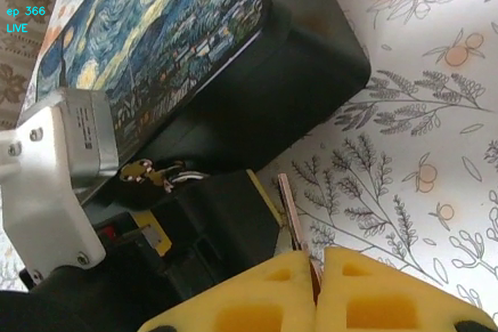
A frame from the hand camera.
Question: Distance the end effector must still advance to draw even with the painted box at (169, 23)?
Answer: Approx. 17.2 cm

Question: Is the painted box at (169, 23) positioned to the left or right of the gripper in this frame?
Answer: Left

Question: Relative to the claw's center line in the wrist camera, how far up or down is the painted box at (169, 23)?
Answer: 0.7 cm up

